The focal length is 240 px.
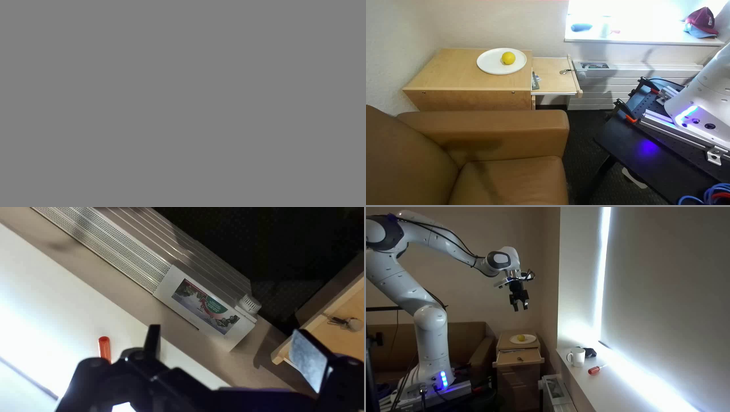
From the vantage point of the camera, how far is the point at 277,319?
1.304m

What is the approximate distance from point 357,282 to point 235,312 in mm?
302

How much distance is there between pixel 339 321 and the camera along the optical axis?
57.0 cm

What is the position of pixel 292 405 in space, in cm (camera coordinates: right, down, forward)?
(4.1, 3.5, 8.8)

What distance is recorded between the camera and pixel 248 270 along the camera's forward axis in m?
1.261

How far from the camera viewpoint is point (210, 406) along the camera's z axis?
0.076 m

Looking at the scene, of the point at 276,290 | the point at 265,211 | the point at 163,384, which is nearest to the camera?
the point at 163,384

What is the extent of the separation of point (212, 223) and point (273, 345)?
2.148 ft

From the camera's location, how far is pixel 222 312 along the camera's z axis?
28.67 inches

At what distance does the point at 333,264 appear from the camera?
1.157 m

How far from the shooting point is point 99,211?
0.719m

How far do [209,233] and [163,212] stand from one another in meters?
0.262

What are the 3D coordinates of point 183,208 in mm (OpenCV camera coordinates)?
(8, -510, 1213)

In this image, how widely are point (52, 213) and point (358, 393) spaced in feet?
2.874

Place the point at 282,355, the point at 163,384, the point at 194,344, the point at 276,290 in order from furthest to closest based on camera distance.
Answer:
the point at 276,290 → the point at 194,344 → the point at 282,355 → the point at 163,384

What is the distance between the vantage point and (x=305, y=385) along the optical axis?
0.886 metres

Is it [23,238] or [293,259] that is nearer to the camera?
[23,238]

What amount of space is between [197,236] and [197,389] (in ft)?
4.069

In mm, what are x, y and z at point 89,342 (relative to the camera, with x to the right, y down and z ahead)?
(-286, 101, 748)

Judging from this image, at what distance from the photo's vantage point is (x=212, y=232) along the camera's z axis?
122.8 cm

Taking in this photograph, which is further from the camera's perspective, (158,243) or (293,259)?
(293,259)

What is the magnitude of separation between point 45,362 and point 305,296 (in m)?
1.194

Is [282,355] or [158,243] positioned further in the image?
[158,243]
